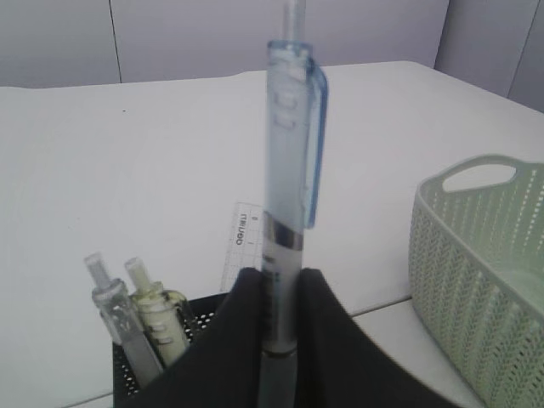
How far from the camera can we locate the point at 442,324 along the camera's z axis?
0.258 meters

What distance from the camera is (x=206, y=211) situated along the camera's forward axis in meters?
0.397

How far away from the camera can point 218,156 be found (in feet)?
1.626

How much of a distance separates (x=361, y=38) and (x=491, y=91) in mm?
337

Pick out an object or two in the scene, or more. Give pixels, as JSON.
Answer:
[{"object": "clear ruler", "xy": [242, 256]}, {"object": "clear blue pen", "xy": [289, 195]}]

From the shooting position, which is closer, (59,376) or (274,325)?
(274,325)

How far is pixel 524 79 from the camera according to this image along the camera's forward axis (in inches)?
36.78

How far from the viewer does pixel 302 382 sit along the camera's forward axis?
107 millimetres

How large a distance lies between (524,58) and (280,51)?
1024 millimetres

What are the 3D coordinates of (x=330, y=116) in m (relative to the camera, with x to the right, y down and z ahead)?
(0.087, -0.111, 0.629)

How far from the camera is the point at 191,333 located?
0.154m

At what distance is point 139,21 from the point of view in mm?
807

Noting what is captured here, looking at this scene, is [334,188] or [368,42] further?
[368,42]

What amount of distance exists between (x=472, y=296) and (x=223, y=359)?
0.621 ft

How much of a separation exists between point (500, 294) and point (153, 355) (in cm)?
16.1

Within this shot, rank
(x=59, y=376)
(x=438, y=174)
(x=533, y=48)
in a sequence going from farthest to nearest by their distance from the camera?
(x=533, y=48)
(x=438, y=174)
(x=59, y=376)

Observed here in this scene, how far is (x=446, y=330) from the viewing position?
0.254 m

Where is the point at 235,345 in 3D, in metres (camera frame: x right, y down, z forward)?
(-0.007, 0.030, 0.080)
